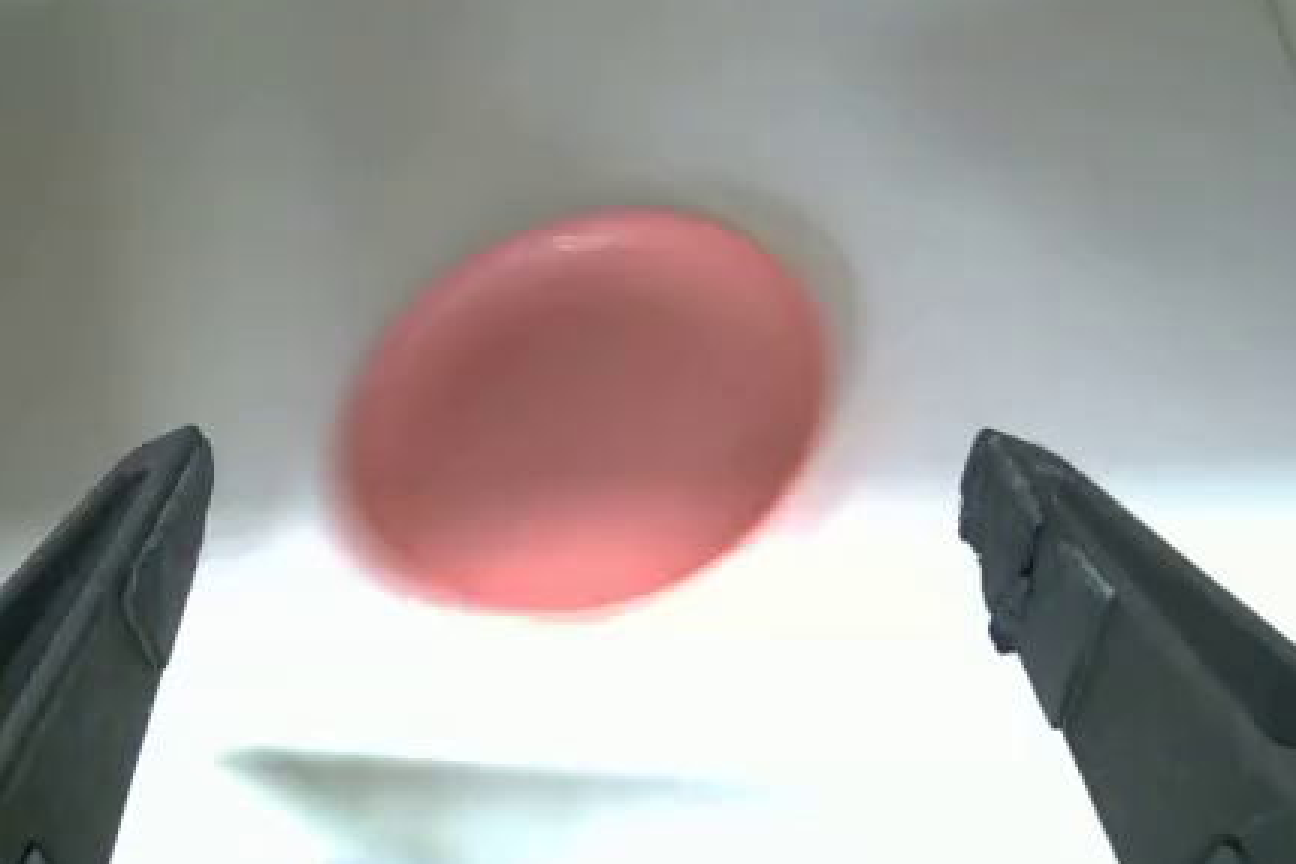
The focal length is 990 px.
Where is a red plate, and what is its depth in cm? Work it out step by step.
Pixel: (590, 409)
Edge pixels: (342, 410), (823, 410)
Size in pixels = 823 - 342 = 481 px
True size ≈ 16.5 cm
Depth = focal length × true size / size in pixels = 990 × 16.5 / 481 = 34.0 cm
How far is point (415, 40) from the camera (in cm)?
45.0
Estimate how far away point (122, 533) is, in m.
0.10
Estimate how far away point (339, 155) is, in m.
0.43
